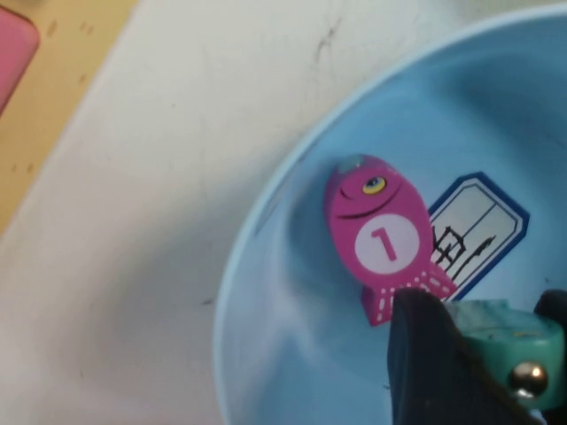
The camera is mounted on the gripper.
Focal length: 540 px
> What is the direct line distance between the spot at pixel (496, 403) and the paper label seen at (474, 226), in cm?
around 7.4 cm
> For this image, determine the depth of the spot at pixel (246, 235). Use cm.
around 10.2 cm
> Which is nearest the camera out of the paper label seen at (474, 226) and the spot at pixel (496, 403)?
the spot at pixel (496, 403)
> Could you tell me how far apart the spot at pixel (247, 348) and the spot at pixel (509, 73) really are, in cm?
around 8.2 cm
